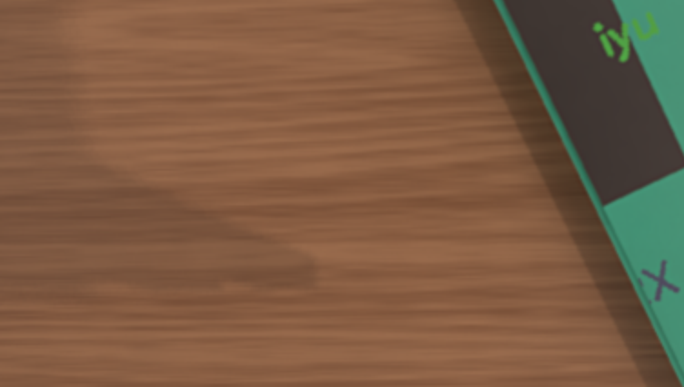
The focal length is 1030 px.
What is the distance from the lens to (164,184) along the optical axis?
0.157 metres

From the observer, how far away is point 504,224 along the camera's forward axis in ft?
0.491

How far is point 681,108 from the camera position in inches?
5.14

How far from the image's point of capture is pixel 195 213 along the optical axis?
157 millimetres

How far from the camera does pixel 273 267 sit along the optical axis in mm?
157

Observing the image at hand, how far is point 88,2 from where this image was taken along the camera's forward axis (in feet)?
0.501
